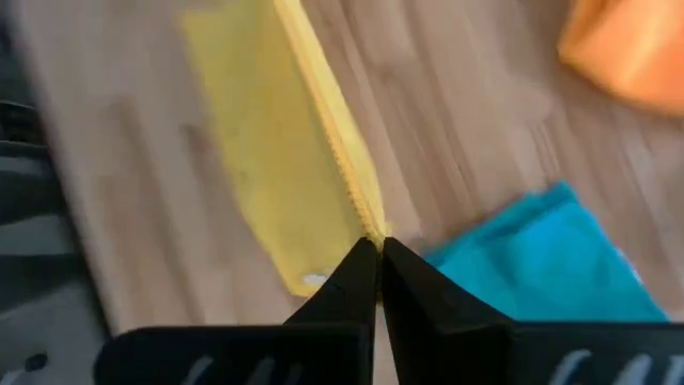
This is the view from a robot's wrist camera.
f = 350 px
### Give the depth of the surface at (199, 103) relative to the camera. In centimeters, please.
Around 32.2 centimeters.

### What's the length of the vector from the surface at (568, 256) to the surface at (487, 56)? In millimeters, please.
Around 167 millimeters.

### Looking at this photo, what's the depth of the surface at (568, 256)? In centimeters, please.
Around 25.9 centimeters.

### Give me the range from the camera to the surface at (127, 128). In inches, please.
Around 13.2 inches.

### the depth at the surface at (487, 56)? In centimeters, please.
Around 27.7 centimeters.

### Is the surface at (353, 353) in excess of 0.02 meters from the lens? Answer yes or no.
Yes.

